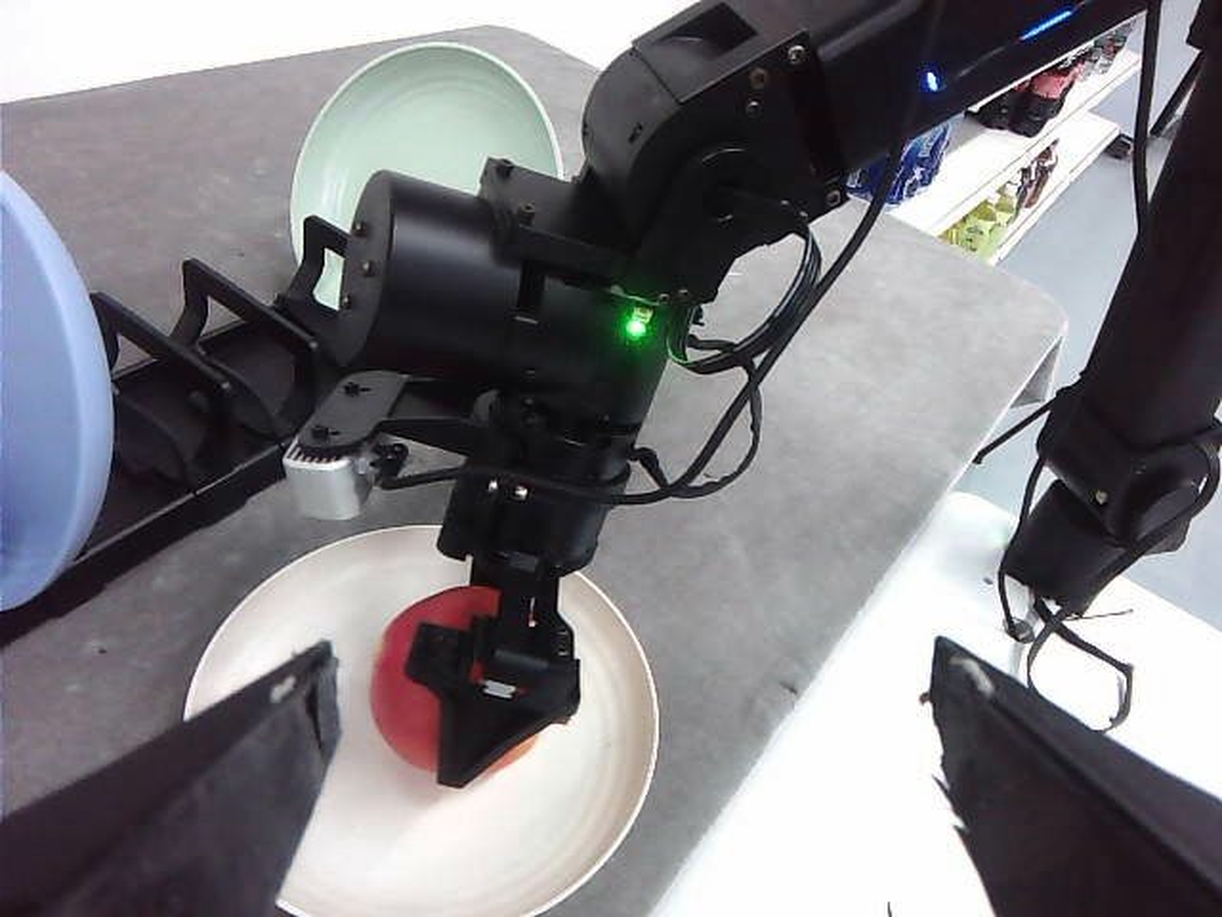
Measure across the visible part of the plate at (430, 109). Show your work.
Actual size ≈ 17.0 cm
Opposite edges: (294, 172), (533, 93)
Size in pixels = √((533 - 294)² + (172 - 93)²) = 252 px
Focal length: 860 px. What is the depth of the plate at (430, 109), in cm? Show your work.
Depth = focal length × actual size / size in pixels = 860 × 17.0 / 252 = 58.0 cm
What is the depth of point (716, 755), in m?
0.43
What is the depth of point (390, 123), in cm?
58.7
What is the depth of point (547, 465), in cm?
29.9
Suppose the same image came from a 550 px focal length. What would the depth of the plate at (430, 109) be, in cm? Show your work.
Depth = focal length × actual size / size in pixels = 550 × 17.0 / 252 = 37.1 cm
